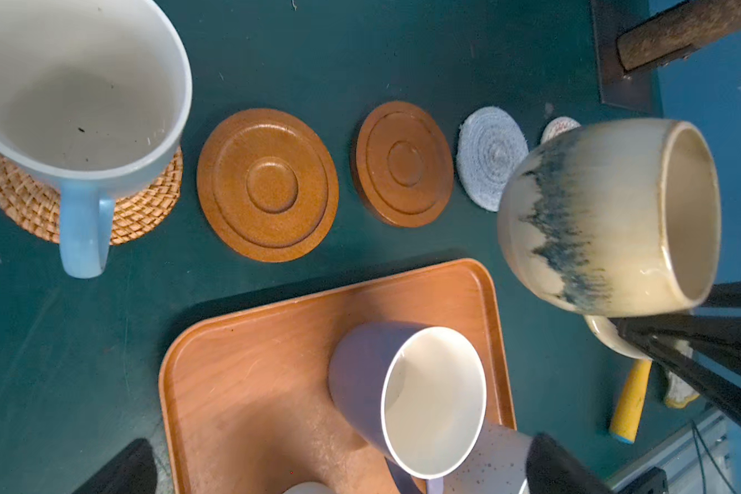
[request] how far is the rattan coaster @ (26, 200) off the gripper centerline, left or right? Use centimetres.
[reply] left by 18.2 centimetres
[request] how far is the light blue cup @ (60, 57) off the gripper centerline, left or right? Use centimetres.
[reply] left by 13.3 centimetres
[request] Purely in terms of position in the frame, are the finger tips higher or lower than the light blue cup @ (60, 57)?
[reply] lower
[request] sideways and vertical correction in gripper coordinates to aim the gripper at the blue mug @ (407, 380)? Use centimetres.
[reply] right by 5.3 centimetres and down by 16.0 centimetres
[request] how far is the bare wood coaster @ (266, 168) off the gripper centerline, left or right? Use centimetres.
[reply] left by 5.6 centimetres
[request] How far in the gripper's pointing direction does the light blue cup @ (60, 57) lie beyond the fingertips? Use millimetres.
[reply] 127 millimetres
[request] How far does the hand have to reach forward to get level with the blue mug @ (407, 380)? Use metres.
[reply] 0.152 metres
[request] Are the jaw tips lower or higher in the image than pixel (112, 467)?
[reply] higher
